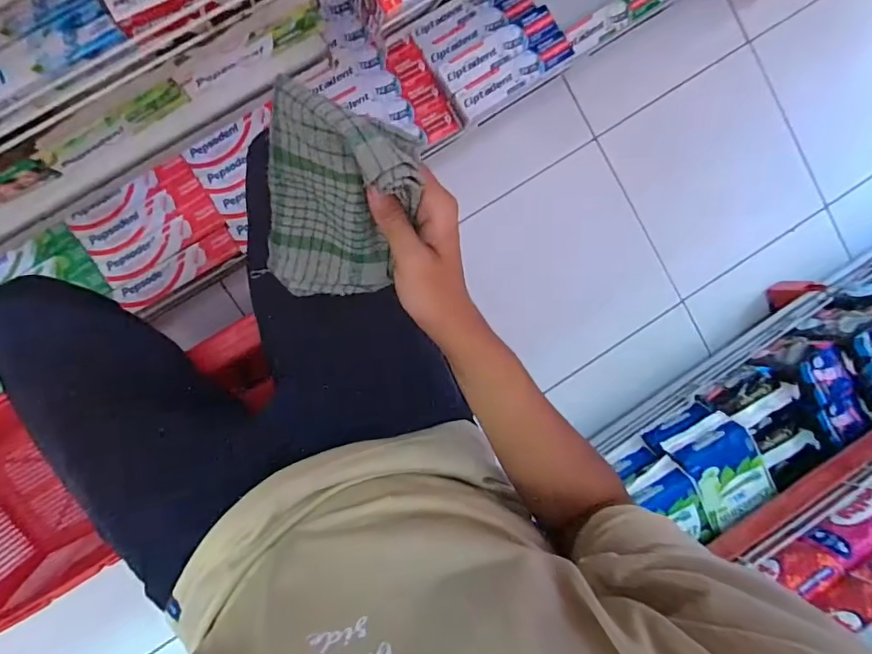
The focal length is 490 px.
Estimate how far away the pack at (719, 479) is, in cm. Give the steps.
Endpoints: (697, 423), (749, 512)
Physical size ≈ 16.7 cm
Size in pixels = √((749 - 697)² + (512 - 423)²) = 103 px
Distance = focal length · physical size / size in pixels = 490 · 16.7 / 103 = 79.4 cm
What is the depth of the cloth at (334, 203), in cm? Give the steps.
Endpoints: (298, 82), (298, 297)
Physical size ≈ 14.4 cm
Size in pixels = 297 - 82 = 215 px
Distance = focal length · physical size / size in pixels = 490 · 14.4 / 215 = 32.8 cm
